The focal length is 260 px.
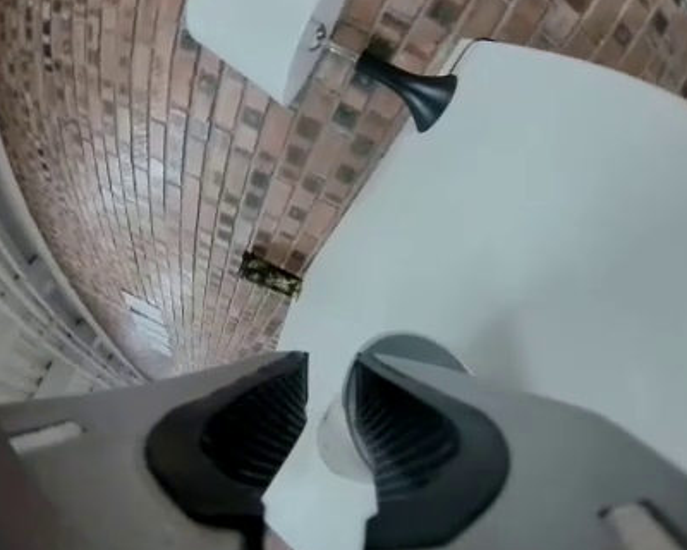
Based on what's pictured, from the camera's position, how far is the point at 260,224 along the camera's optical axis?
71.0cm

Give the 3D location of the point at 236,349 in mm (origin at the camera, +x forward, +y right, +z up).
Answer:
(1622, -689, -504)

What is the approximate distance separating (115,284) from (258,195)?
1255 millimetres

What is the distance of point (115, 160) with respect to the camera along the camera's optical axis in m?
0.56

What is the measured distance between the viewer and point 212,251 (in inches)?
32.99

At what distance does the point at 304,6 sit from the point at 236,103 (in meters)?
0.33

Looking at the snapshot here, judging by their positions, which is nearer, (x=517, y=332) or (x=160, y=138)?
(x=517, y=332)

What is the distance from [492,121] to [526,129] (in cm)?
5.3

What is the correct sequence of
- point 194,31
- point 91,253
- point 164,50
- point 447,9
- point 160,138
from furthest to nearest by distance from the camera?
point 91,253 → point 160,138 → point 164,50 → point 447,9 → point 194,31

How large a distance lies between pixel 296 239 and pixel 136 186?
1.766ft

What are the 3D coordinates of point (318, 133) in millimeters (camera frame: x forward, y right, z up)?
(482, -50, 293)

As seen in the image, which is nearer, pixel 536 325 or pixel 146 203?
pixel 536 325

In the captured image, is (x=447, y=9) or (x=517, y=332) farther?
(x=447, y=9)

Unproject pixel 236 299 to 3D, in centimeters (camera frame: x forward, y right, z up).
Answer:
(107.9, -46.1, -11.8)

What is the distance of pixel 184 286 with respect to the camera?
1.07 m

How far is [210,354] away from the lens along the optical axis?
1832 millimetres

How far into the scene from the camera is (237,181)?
597 millimetres

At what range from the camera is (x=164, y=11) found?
27.0 cm

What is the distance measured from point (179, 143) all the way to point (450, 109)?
607 mm

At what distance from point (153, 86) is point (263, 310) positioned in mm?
925

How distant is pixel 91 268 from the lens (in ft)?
3.68

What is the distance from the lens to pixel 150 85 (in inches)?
15.43

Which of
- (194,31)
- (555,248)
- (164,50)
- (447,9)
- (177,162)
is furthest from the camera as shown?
(177,162)
